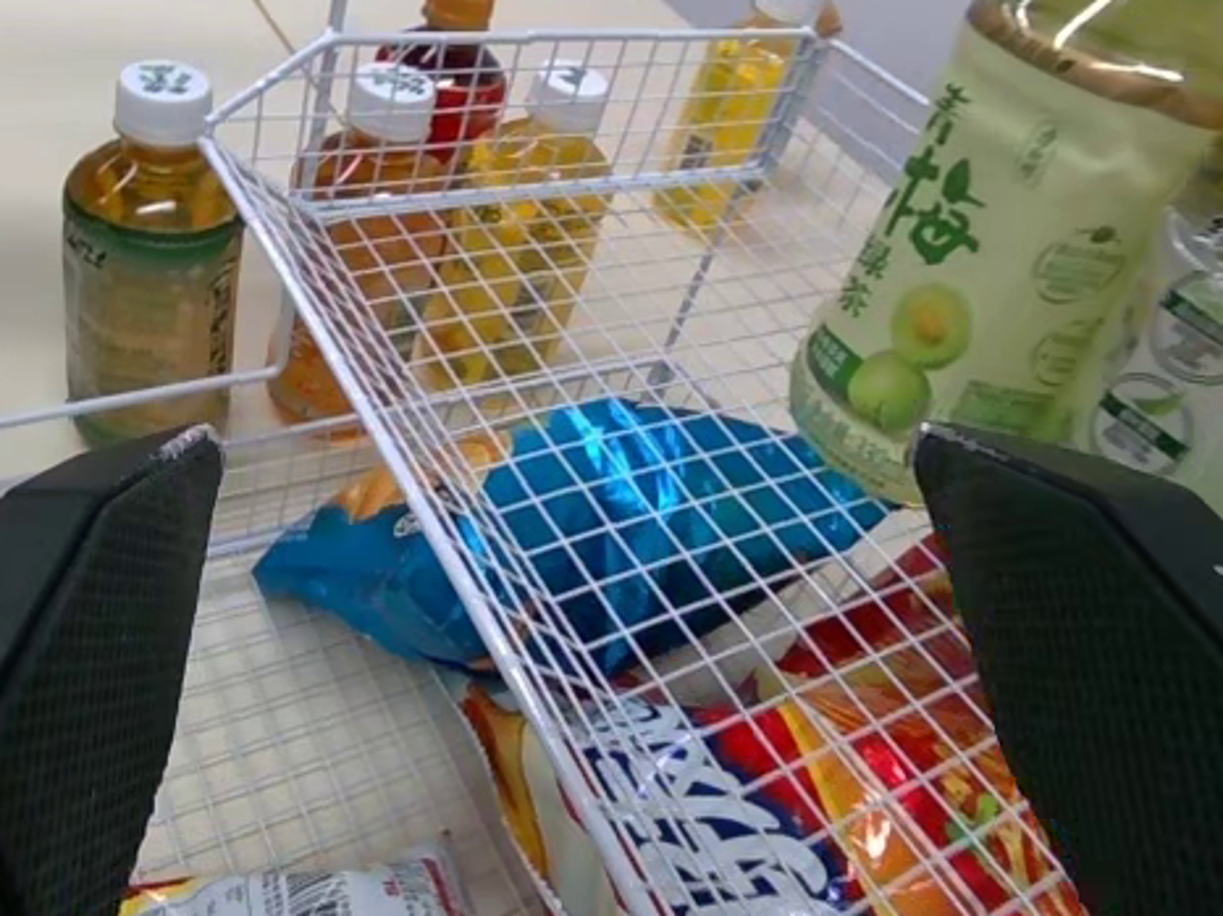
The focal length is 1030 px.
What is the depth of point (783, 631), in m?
0.30
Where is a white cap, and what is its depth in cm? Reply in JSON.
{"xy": [166, 101], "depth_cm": 30.3}
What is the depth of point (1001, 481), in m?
0.09
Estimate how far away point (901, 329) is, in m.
0.22
